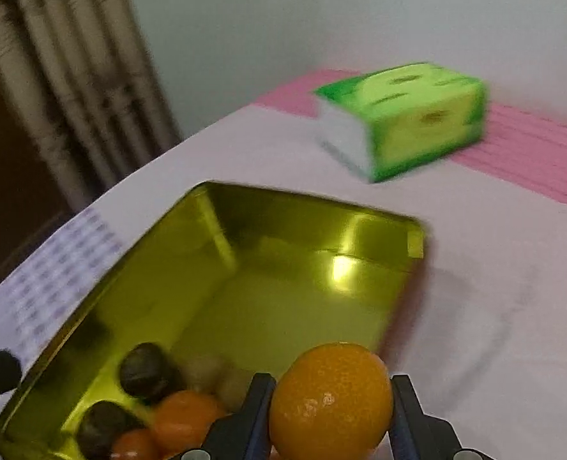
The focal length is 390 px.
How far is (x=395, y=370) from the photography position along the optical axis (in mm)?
194

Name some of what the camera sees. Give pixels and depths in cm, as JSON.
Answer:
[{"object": "gold tray", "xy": [226, 224], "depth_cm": 31.0}]

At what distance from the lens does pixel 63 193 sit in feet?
3.350

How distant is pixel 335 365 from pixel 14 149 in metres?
1.244

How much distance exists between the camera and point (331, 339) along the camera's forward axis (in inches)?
8.57

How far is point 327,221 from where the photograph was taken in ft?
0.819

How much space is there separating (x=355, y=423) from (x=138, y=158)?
1.174 m

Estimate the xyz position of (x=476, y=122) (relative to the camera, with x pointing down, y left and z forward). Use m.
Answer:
(-0.106, -0.176, 0.329)

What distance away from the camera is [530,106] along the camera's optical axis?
0.369 meters

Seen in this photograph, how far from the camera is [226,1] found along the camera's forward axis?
2.160 feet

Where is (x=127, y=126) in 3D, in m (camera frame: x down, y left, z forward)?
(-0.315, 0.461, 1.071)

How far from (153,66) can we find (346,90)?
0.922 meters

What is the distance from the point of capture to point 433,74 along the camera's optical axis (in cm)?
32.6

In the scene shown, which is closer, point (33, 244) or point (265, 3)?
point (265, 3)

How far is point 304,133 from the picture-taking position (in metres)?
0.423

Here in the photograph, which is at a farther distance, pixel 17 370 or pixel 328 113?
pixel 328 113

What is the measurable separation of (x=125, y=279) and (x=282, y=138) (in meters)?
0.244

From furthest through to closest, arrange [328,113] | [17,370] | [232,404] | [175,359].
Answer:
[328,113]
[175,359]
[232,404]
[17,370]
